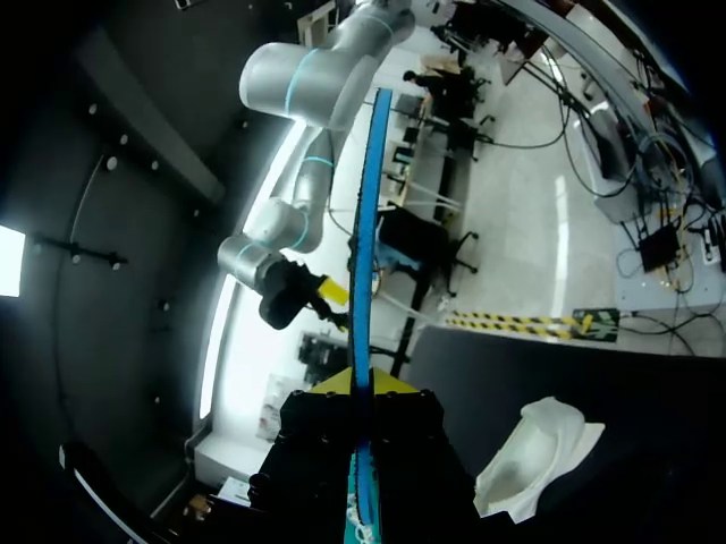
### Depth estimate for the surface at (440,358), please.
Around 64cm.

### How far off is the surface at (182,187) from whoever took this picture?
It's about 193cm away.

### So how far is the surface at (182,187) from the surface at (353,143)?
My estimate is 260cm.

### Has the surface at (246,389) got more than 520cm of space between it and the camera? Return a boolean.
false

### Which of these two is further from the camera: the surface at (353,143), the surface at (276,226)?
the surface at (353,143)

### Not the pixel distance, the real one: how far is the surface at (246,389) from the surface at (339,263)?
Roughly 227cm.

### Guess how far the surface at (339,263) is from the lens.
It's 318cm away.

